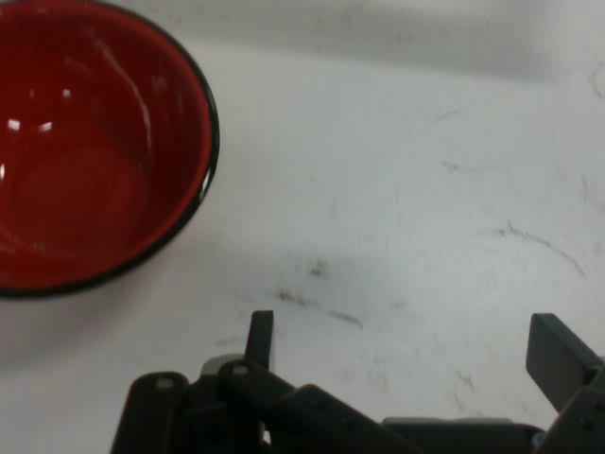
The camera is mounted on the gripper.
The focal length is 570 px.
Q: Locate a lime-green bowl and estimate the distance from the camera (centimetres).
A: not in the image
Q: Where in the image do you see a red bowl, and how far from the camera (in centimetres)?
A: <90, 142>, 31.3 cm
